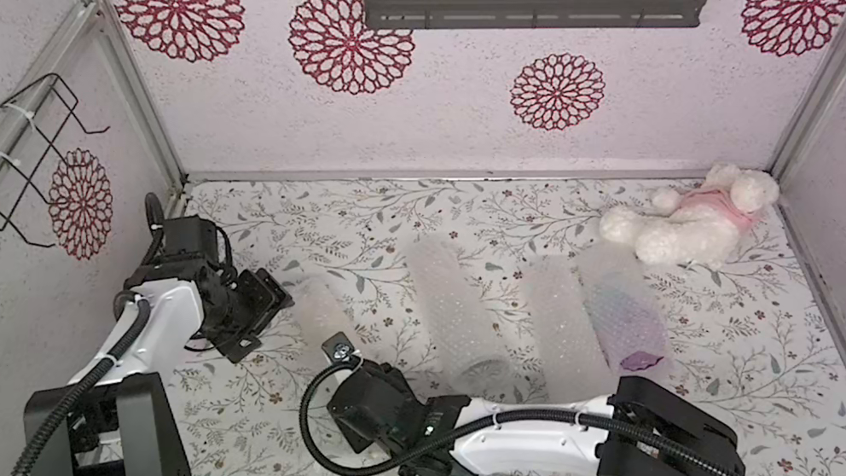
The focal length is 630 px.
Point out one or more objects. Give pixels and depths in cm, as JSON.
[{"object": "white pink plush toy", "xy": [691, 229], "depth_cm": 101.0}, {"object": "bubble wrapped purple vase", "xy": [627, 316], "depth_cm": 93.0}]
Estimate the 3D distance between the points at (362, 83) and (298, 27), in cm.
14.4
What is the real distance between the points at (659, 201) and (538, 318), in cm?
36.1
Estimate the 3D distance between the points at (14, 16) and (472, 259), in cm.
74.6
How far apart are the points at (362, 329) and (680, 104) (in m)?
0.699
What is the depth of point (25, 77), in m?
0.838
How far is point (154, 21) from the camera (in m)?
1.023
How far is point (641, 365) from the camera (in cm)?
94.3
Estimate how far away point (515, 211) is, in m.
1.186
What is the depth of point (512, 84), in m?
1.137
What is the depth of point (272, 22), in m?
1.030
